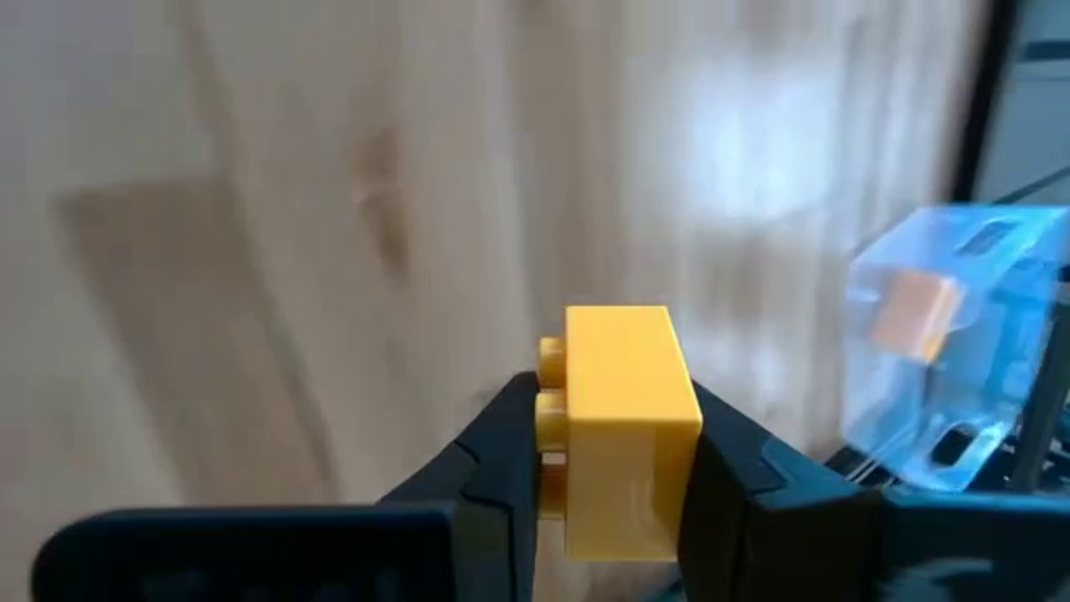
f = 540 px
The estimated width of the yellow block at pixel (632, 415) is 19 millimeters.
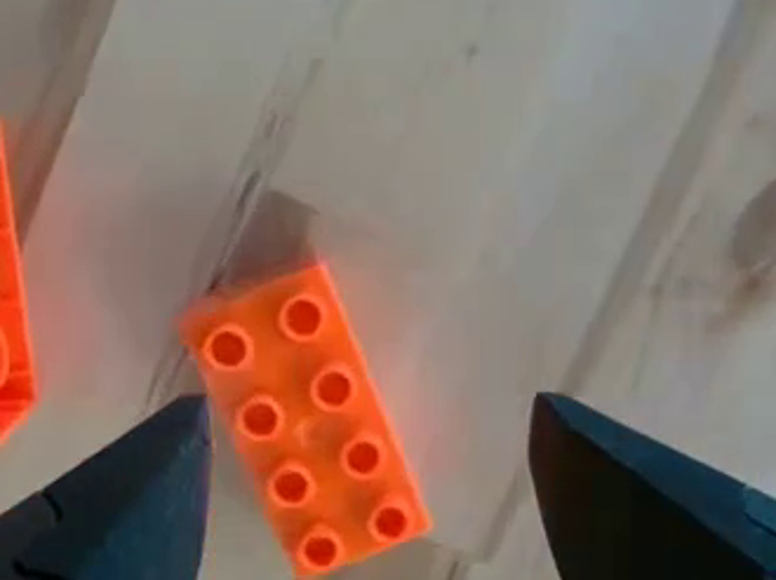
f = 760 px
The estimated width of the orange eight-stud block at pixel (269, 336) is 30 millimeters.
